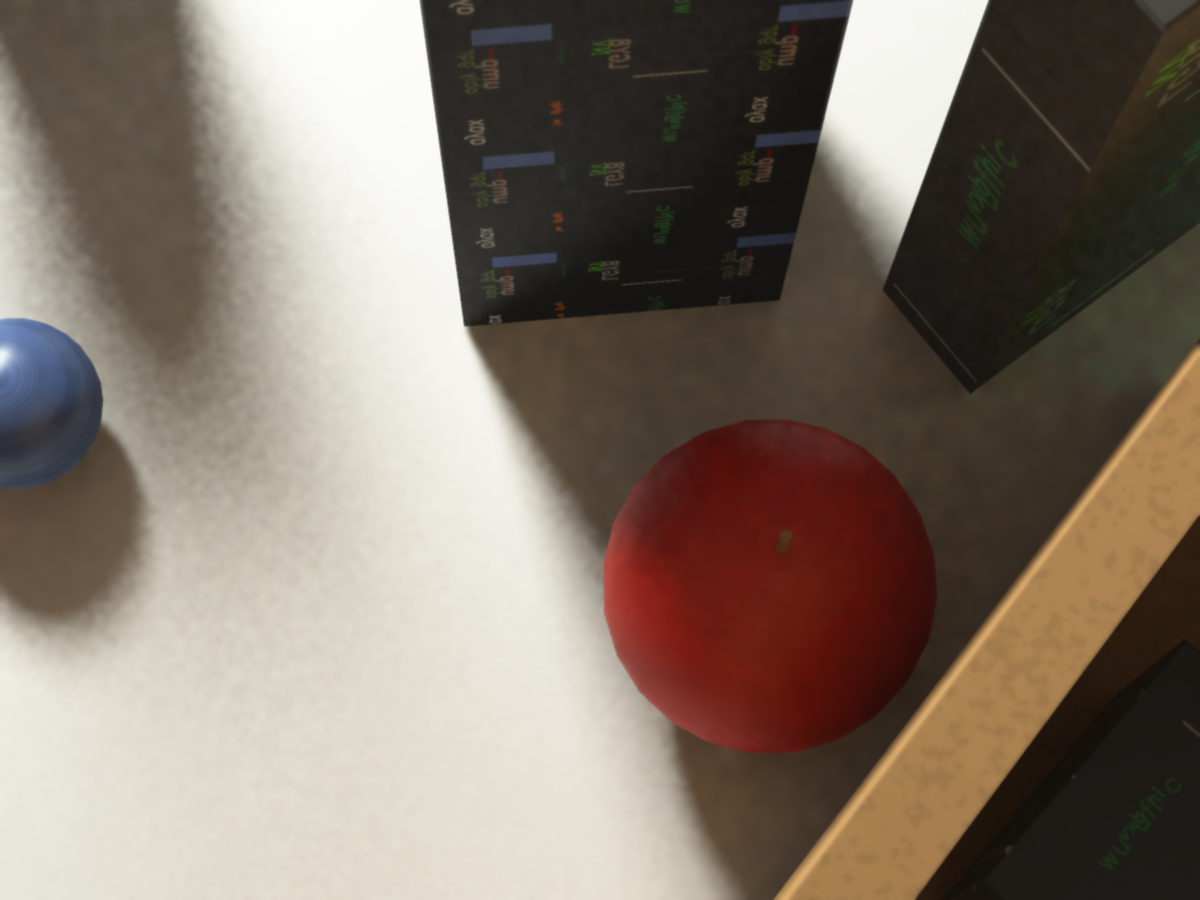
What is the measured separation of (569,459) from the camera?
555 millimetres

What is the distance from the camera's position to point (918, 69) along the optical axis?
58.6 cm

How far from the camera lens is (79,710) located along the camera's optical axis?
53.7 centimetres

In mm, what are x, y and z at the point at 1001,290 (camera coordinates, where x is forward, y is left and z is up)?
(503, -87, 35)

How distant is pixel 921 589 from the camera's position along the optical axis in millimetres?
493

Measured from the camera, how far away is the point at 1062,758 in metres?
0.528

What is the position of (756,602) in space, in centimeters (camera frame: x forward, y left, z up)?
(47.8, -3.2, -3.2)

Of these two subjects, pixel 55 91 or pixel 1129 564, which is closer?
pixel 1129 564

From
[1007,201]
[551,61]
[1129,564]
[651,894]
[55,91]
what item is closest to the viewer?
[1129,564]

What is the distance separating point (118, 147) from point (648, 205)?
0.153m

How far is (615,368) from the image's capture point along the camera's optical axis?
562 mm

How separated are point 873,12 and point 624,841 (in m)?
0.220

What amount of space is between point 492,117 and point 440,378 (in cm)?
12.2

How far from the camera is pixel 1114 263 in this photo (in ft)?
1.769

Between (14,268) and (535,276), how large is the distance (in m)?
0.133

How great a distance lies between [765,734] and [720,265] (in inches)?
4.51

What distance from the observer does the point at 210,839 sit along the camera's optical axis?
0.529 m

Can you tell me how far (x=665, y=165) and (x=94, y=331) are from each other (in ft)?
0.534

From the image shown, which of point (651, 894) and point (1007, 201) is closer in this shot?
point (1007, 201)

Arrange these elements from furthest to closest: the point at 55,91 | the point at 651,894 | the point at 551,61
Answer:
1. the point at 55,91
2. the point at 651,894
3. the point at 551,61

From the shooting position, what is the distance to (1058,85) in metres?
0.420

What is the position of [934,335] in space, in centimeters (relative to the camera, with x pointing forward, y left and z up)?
(55.6, -8.1, 2.8)

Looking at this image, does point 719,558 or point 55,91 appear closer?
point 719,558
